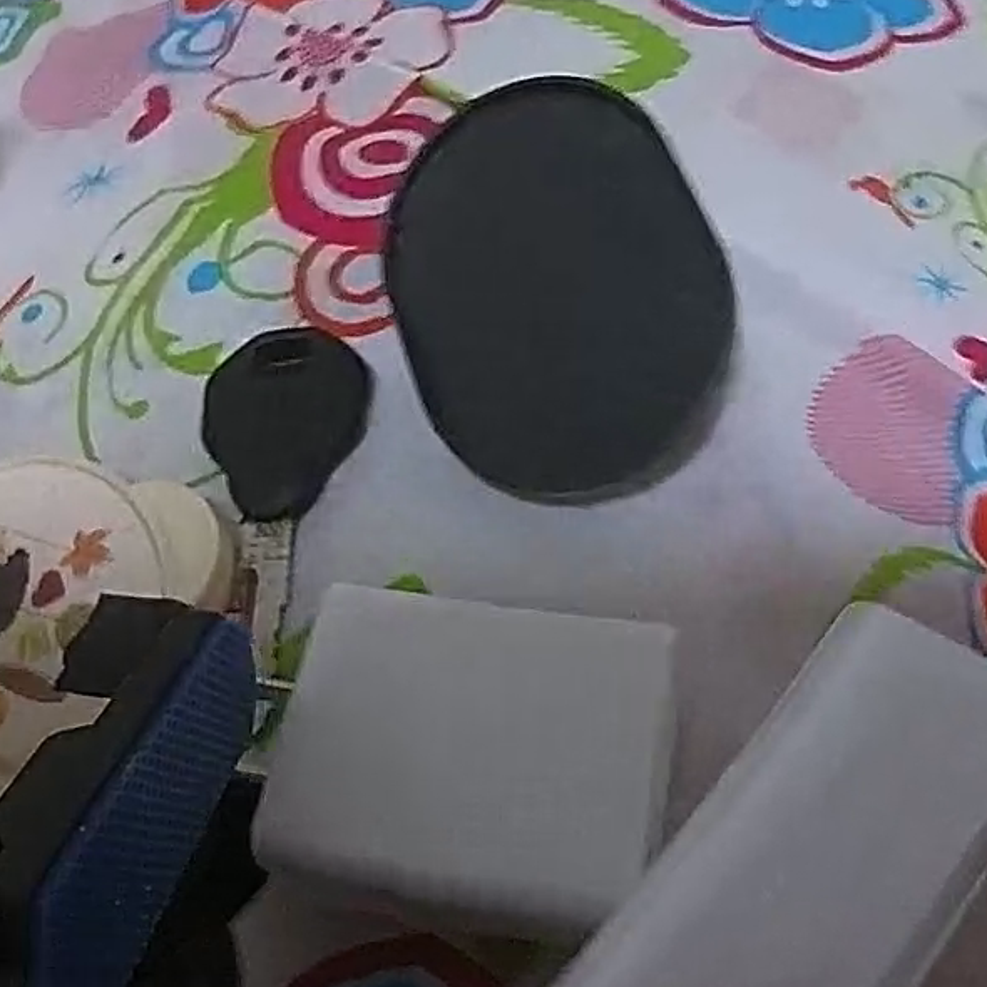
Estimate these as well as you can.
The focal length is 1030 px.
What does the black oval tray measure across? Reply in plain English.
I'd say 5.5cm.

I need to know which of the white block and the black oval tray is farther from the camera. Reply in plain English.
I'd go with the black oval tray.

